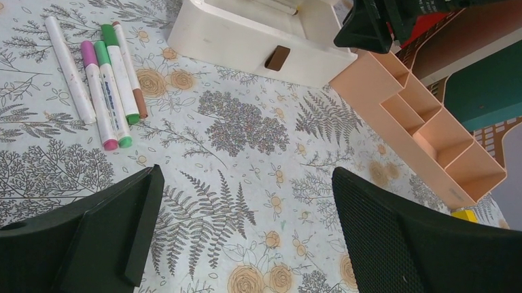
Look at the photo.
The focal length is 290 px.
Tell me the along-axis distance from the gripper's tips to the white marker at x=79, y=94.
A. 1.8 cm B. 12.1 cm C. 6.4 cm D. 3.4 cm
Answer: B
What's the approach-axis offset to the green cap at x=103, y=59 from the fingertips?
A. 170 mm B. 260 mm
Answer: A
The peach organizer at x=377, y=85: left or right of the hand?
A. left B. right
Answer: B
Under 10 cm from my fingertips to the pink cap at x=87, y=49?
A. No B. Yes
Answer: A
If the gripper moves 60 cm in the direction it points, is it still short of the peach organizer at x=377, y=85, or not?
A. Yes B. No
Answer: B
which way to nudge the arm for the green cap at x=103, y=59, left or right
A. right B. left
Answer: B
